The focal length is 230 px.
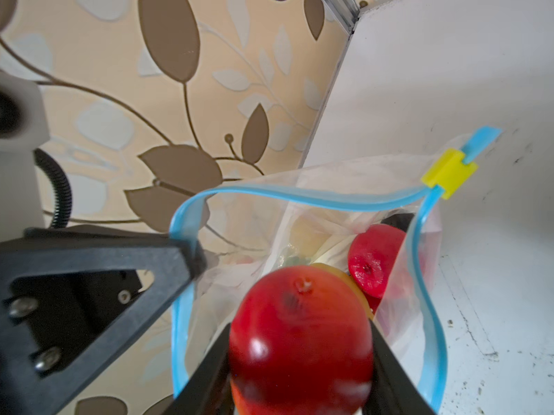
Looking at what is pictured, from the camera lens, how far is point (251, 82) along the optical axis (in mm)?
447

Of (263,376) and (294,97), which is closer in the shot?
(263,376)

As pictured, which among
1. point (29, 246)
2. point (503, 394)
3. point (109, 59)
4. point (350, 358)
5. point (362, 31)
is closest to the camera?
point (350, 358)

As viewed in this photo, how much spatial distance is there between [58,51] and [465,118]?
50.3 centimetres

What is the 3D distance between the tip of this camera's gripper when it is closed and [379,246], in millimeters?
117

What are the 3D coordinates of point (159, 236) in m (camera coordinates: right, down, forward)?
(-0.049, 0.012, 0.104)

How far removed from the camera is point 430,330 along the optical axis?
0.342 feet

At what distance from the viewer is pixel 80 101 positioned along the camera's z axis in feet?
1.098

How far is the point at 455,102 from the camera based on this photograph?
10.44 inches

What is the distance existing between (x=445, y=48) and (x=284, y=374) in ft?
1.335

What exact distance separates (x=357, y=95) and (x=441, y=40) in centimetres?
13.3

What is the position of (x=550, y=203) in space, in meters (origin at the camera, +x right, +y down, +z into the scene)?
(0.238, -0.003, 0.181)

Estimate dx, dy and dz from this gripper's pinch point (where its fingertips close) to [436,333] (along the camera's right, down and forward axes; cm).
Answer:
(6.6, 0.6, 0.7)

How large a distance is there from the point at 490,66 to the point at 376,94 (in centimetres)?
14.9

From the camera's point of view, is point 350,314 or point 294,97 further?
point 294,97

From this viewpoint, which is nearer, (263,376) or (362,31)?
(263,376)

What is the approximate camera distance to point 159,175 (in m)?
0.404

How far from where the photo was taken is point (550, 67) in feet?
0.667

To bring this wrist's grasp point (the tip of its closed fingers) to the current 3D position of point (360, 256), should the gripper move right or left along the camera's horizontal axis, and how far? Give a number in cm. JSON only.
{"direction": "right", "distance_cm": 6.3}

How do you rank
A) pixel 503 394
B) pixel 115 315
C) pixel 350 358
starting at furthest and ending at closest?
1. pixel 503 394
2. pixel 115 315
3. pixel 350 358

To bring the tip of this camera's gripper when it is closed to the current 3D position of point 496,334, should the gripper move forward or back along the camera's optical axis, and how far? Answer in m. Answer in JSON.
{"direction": "forward", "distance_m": 0.094}

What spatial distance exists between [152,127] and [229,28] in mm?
205

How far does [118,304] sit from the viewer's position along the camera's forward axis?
12.6 cm

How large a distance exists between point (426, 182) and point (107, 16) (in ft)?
1.437

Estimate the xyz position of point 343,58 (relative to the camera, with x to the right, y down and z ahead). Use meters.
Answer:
(0.139, -0.287, 0.462)

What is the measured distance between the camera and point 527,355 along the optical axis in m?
0.172

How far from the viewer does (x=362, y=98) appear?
0.388 meters
